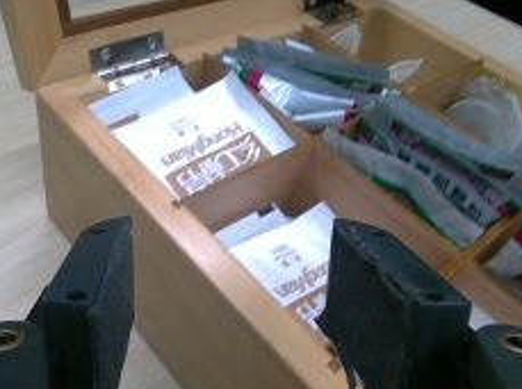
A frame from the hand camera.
**Question:** Width across the metal hinge located at <128, 60>, please.
**Answer:** around 0.7 inches

**Question:** Let me know the depth of the metal hinge located at <128, 60>.
**Answer:** around 8.5 inches

